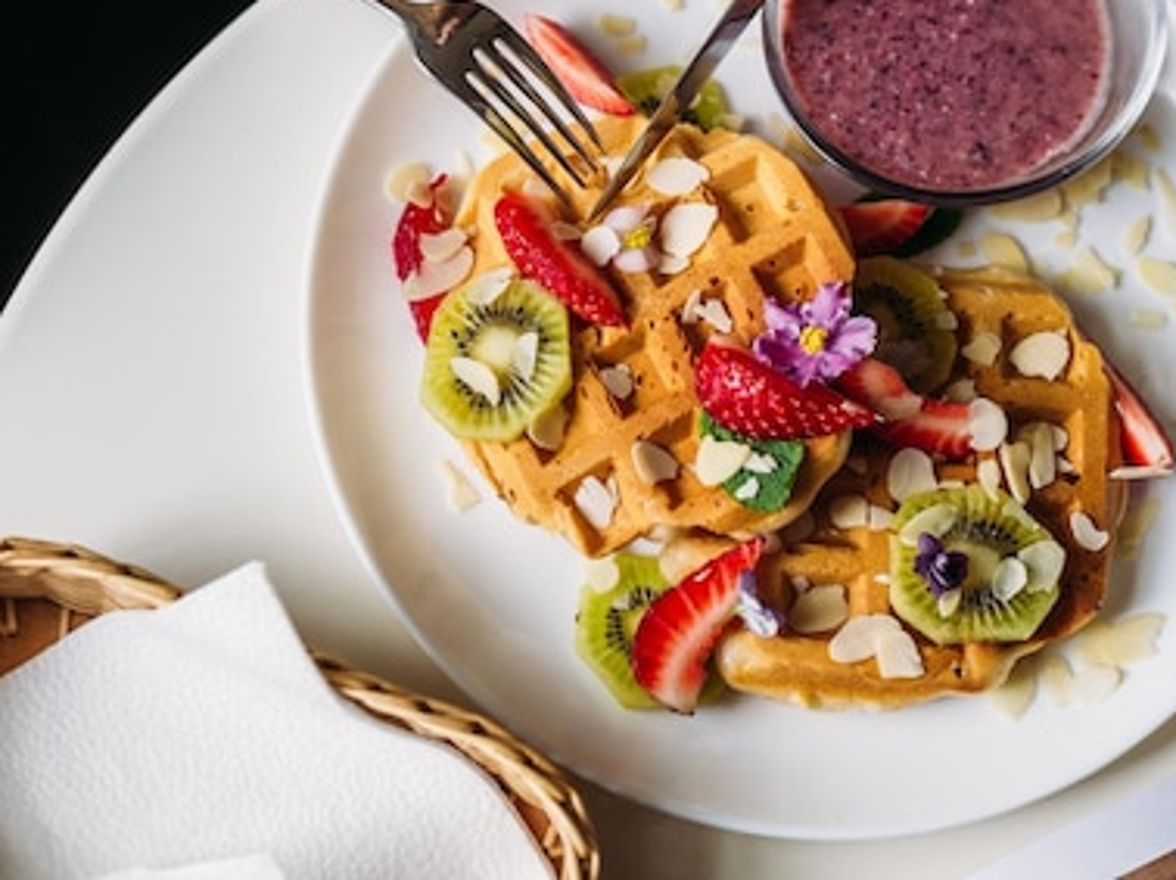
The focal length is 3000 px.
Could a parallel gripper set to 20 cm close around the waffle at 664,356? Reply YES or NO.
YES.
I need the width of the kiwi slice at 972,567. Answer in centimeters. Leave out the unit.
4
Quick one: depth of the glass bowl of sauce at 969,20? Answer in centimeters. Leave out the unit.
76
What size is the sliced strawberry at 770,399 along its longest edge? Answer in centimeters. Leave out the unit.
4
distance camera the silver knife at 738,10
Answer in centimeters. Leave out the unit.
76
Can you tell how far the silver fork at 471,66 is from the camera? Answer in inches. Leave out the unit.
29
